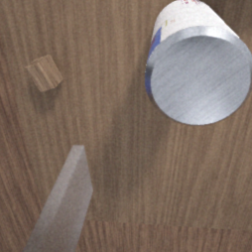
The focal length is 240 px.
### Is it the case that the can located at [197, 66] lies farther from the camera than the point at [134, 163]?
No.

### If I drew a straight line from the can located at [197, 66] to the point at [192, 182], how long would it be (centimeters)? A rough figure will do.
26

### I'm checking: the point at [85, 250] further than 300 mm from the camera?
Yes.

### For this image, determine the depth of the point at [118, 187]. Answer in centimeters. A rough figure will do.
38

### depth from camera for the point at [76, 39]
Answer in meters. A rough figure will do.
0.26

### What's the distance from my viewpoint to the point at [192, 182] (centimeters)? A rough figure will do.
36

